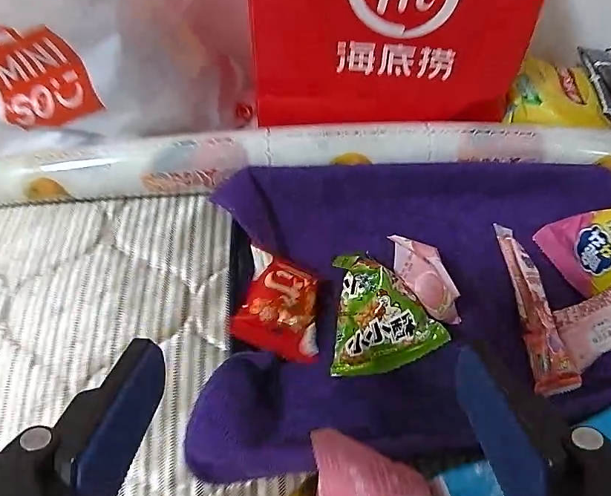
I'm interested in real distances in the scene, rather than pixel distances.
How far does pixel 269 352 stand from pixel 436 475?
116mm

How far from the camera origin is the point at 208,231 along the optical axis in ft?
1.120

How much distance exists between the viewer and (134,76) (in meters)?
0.296

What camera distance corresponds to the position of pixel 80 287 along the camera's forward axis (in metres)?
0.306

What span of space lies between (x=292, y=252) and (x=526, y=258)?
16.4cm

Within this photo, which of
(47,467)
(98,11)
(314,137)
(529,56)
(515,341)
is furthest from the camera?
(529,56)

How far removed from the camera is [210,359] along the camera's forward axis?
28.0 cm

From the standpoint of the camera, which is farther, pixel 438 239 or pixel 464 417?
pixel 438 239

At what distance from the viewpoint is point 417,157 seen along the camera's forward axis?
337 millimetres

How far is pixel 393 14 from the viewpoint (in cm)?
30.1

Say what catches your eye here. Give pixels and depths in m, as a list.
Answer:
- green packet (382, 319): 0.249 m
- red packet (278, 304): 0.267 m
- long pink stick packet (538, 319): 0.265 m
- pink-yellow bag (609, 256): 0.269 m
- purple cloth-covered tray (393, 200): 0.345 m
- white plastic bag (22, 7): 0.226 m

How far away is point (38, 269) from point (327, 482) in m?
0.268

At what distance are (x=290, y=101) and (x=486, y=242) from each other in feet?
0.642

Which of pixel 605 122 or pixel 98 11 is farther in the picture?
pixel 605 122

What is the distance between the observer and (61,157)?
321 mm

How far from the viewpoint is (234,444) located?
21.1 centimetres

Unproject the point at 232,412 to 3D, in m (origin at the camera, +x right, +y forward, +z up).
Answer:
(-0.037, 0.219, -0.083)

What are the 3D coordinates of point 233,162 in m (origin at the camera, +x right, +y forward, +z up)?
(-0.053, 0.327, 0.062)
